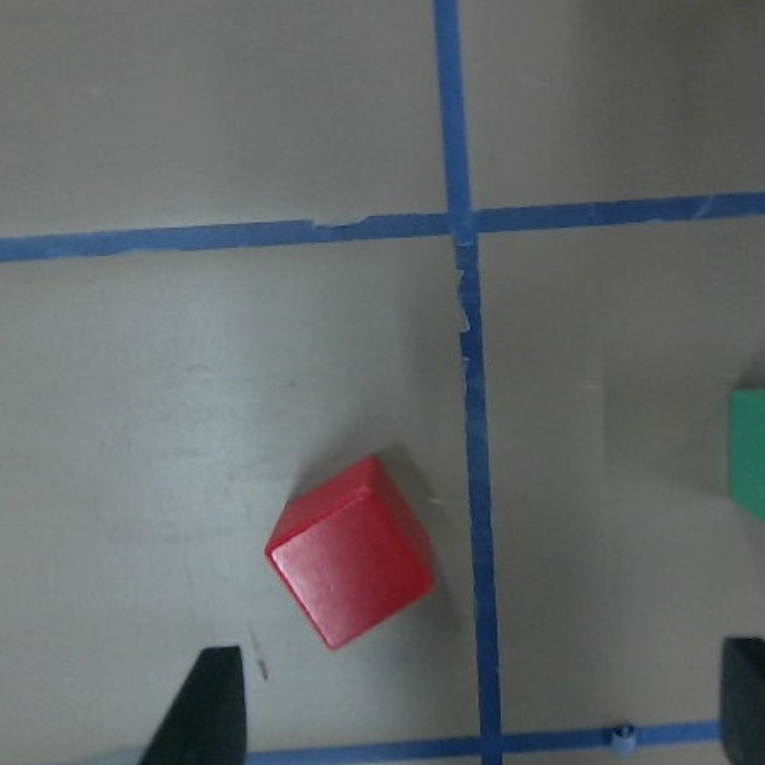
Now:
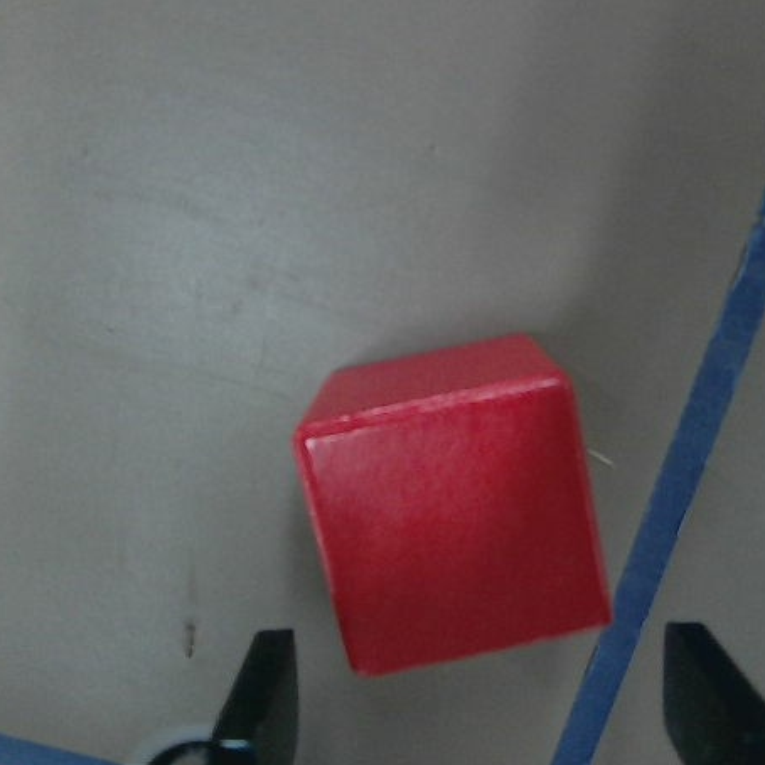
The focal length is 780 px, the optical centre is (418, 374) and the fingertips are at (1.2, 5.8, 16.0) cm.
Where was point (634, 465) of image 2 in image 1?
[454, 498]
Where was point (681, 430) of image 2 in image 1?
[470, 473]
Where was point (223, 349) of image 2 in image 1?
[227, 515]
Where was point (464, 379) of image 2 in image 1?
[334, 497]
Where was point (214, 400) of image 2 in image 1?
[232, 541]
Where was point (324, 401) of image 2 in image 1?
[276, 529]
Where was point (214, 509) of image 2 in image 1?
[252, 597]
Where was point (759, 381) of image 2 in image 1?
[498, 435]
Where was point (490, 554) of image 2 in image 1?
[365, 571]
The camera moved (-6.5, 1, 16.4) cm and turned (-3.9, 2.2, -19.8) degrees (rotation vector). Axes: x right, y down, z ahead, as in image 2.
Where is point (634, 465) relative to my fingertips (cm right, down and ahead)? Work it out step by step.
In image 1: (454, 498)
Lens distortion: small
Corrected for the turn = (454, 498) rotated by (3.9, -2.2, 19.8) degrees = (390, 445)
Parallax in x = 390 - 634 = -244 px
Pixels from centre = 390 - 418 = -28 px
Depth = (focal length * move right - pixels from centre * move ahead) / parallax = (780 * (-6.5) - (-28) * 16.4) / (-244) = (-5070 - (-459.2)) / (-244) = -4610.8 / (-244) = 18.9 cm
Right of the camera = (x - centre x) * depth / focal length = (634 - 418) * 18.9 / 780 = 5.2 cm
Down from the camera = (y - centre y) * depth / focal length = (465 - 374) * 18.9 / 780 = 2.2 cm
Offset = (right, down, depth) - fingertips = (5.2, 2.2, 18.9) - (1.2, 5.8, 16.0) = (4.0, -3.6, 2.9) cm
Between the fingers? no
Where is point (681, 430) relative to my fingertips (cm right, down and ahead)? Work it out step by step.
In image 1: (470, 473)
Lens distortion: small
Corrected for the turn = (470, 473) rotated by (3.9, -2.2, 19.8) degrees = (413, 427)
Parallax in x = 413 - 681 = -268 px
Pixels from centre = 413 - 418 = -5 px
Depth = (focal length * move right - pixels from centre * move ahead) / parallax = (780 * (-6.5) - (-5) * 16.4) / (-268) = (-5070 - (-82)) / (-268) = -4988 / (-268) = 18.6 cm
Right of the camera = (x - centre x) * depth / focal length = (681 - 418) * 18.6 / 780 = 6.3 cm
Down from the camera = (y - centre y) * depth / focal length = (430 - 374) * 18.6 / 780 = 1.3 cm
Offset = (right, down, depth) - fingertips = (6.3, 1.3, 18.6) - (1.2, 5.8, 16.0) = (5.1, -4.5, 2.6) cm
Between the fingers? no
